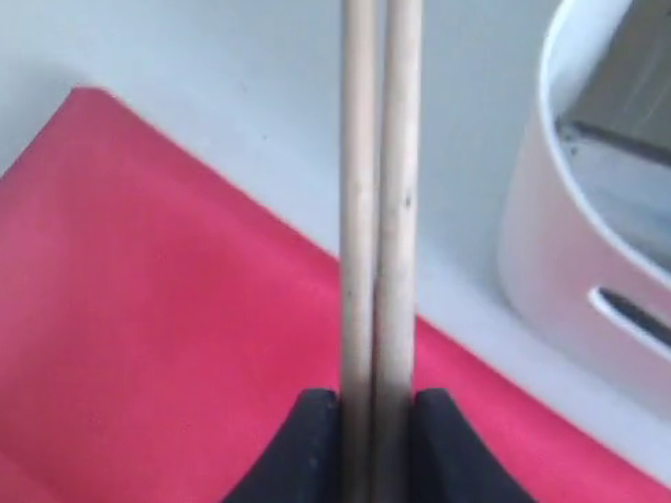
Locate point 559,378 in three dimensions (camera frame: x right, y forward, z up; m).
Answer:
(0.094, 0.282, -0.054)

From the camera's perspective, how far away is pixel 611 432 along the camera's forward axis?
27.4cm

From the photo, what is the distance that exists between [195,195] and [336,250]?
0.07m

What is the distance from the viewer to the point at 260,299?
29.5cm

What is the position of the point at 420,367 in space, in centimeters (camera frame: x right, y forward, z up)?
(3.5, 27.9, -4.8)

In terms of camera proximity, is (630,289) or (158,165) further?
(158,165)

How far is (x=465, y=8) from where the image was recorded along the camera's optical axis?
13.09 inches

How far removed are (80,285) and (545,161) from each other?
218 millimetres

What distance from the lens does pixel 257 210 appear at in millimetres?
307

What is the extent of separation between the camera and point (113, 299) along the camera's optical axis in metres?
0.30

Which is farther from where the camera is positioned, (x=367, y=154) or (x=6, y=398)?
(x=6, y=398)

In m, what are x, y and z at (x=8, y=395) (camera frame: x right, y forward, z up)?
(-0.137, 0.294, -0.060)

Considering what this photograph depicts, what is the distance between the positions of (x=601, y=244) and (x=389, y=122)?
0.275 feet

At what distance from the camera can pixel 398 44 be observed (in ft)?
0.32

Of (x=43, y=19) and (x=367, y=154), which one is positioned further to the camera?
(x=43, y=19)

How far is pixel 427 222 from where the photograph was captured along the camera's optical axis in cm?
30.4

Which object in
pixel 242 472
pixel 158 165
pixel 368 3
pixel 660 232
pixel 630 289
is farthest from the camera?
pixel 158 165

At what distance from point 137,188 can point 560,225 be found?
205 mm

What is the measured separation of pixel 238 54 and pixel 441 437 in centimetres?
28.0

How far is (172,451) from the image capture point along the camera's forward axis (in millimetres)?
282

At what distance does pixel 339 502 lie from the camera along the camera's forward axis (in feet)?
0.35

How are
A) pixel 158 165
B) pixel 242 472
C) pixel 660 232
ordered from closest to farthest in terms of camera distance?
pixel 660 232 → pixel 242 472 → pixel 158 165

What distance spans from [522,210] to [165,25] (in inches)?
8.85
